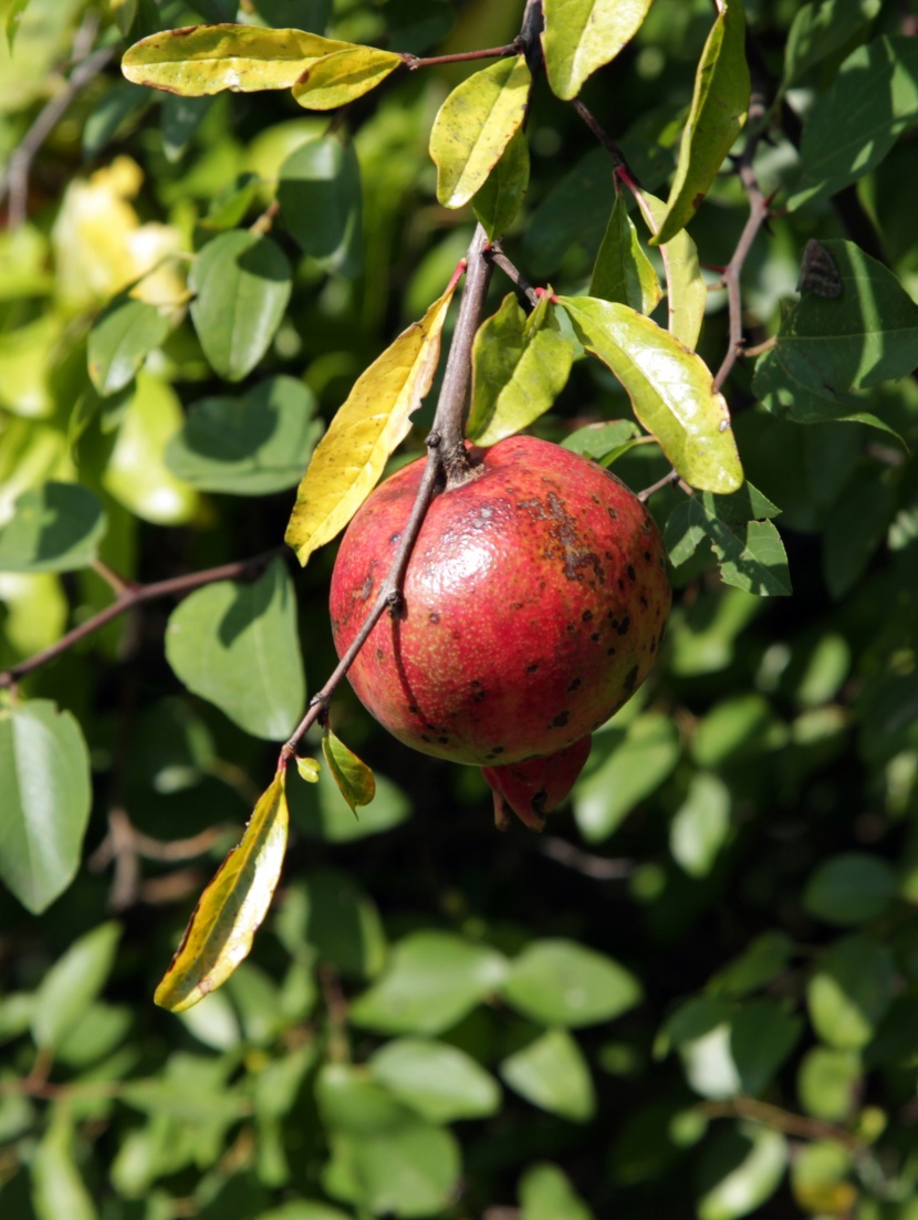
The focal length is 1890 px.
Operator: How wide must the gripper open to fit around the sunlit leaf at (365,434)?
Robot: Around 1.5 cm across.
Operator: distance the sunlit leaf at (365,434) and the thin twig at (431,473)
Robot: About 2.8 cm apart.
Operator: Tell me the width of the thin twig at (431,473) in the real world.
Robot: Around 0.4 cm, I'd say.
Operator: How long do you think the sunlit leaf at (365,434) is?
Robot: Probably 7.0 cm.
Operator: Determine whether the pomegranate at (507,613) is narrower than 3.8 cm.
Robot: No
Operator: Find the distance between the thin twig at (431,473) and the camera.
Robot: 40.1 cm or so.
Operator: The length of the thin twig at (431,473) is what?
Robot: I'd guess 12.2 cm.
